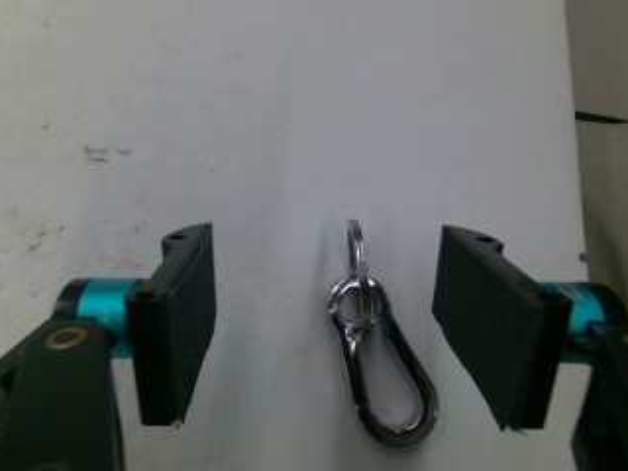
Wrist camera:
the point at (334, 69) depth: 15.4 cm.
the small metal carabiner seen at (383, 369) distance from lens: 12.7 cm.
range to the white mat seen at (281, 118): 14.7 cm.
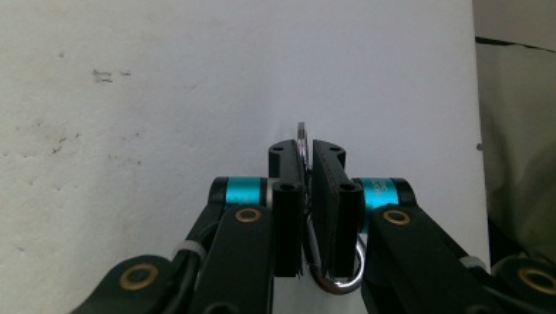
the point at (27, 49) depth: 13.0 cm.
the point at (465, 14) distance from lens: 14.5 cm.
range to the point at (51, 88): 12.7 cm.
